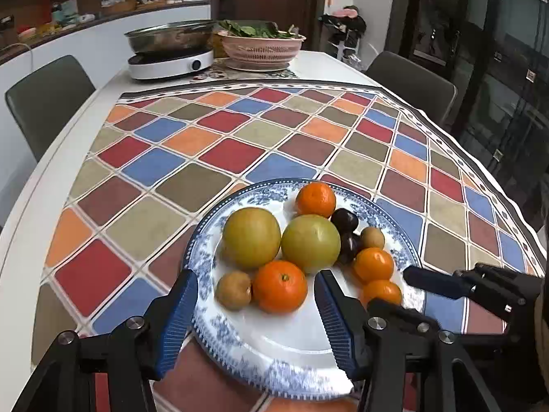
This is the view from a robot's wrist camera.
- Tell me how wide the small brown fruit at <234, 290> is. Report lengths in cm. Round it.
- 3 centimetres.
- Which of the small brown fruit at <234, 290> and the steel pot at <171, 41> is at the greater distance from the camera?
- The steel pot.
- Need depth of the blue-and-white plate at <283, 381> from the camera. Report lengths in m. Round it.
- 0.14 metres.
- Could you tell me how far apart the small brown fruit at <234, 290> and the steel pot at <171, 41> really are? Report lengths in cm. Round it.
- 59 centimetres.
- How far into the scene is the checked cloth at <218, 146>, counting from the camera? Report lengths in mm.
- 340 millimetres.
